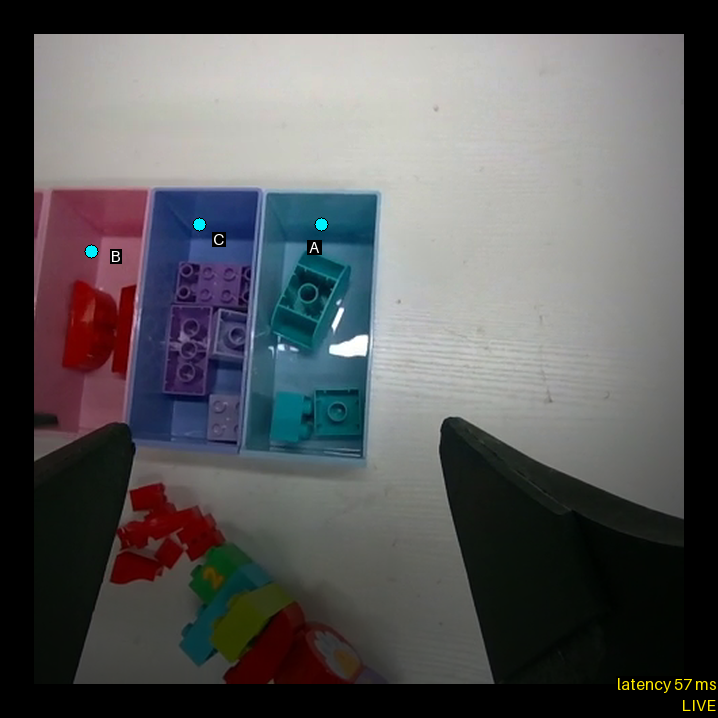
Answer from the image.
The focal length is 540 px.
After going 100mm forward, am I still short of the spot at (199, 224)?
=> Yes.
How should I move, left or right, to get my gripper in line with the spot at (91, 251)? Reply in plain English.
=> Compared with the jaws, the spot at (91, 251) is off to the left.
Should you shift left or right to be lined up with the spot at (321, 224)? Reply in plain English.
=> The spot at (321, 224) lies to the gripper's right.
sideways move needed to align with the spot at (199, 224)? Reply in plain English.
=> The lateral move that lines the hand up with the spot at (199, 224) is 70mm to the left.
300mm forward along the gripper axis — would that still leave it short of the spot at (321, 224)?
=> No.
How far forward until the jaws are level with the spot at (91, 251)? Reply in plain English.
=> The forward distance from the fingertips along the tool axis to the spot at (91, 251) is 248mm.
